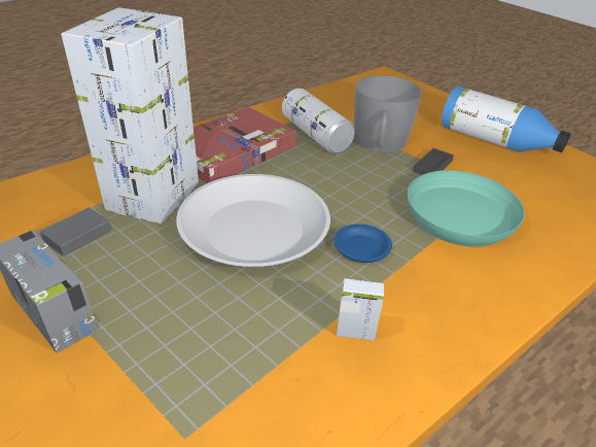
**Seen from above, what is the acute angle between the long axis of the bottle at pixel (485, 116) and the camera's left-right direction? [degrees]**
37

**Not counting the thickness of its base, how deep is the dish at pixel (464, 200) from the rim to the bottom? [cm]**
2.1

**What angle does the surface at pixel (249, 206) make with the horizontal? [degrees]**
0

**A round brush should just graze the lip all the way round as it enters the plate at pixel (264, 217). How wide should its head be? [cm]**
17.1

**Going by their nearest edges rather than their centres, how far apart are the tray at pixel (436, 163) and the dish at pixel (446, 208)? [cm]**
1.7

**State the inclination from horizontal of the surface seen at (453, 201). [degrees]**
0

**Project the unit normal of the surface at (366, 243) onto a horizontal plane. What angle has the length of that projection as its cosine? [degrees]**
90

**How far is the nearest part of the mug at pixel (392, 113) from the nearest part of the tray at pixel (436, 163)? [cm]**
4.1

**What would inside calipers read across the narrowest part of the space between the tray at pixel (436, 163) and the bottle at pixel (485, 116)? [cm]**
7.4

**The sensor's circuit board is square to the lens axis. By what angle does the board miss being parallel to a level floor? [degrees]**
52

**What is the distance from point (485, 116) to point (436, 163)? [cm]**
11.2

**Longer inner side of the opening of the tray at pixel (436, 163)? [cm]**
6.1

